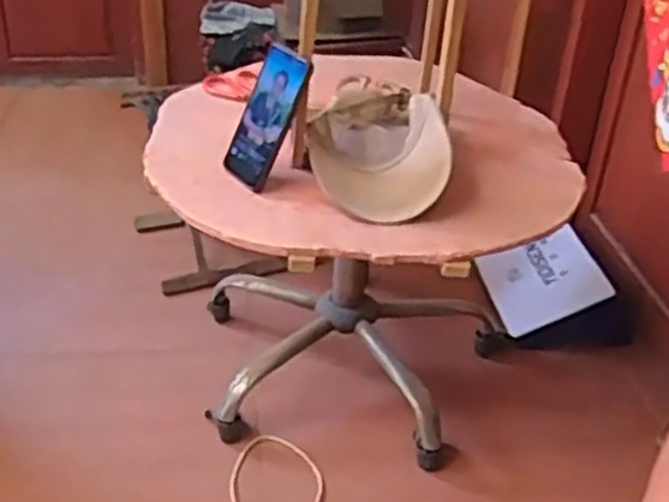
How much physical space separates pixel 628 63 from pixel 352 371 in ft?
2.31

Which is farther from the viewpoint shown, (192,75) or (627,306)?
(192,75)

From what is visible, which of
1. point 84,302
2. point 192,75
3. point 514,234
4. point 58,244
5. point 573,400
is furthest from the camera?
point 192,75

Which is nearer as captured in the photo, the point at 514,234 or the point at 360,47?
the point at 514,234

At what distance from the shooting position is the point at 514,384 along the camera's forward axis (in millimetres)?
1273

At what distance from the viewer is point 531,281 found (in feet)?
4.68

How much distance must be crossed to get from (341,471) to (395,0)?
1.08m

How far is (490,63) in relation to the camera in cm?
193.1

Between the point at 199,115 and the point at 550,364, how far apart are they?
2.231 feet

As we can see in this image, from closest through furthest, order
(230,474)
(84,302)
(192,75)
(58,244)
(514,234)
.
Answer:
(514,234), (230,474), (84,302), (58,244), (192,75)

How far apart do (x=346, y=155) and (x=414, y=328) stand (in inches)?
14.63

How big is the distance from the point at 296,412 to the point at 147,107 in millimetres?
595

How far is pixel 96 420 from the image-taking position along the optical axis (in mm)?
1136

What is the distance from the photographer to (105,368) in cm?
124.2

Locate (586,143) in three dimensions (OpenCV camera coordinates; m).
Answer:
(0.459, -0.196, 1.498)

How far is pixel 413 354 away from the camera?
49.14 inches

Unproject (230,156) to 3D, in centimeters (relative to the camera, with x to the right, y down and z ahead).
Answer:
(-12.6, -11.3, 96.4)

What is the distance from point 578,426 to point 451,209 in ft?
1.51

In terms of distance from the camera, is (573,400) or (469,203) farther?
(573,400)

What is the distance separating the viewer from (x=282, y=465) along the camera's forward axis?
3.622 ft

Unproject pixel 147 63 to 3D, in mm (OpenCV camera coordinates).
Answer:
(-500, -502, 2128)

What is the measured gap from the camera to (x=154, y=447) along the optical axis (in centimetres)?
110.9

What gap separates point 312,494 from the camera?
1.06 m
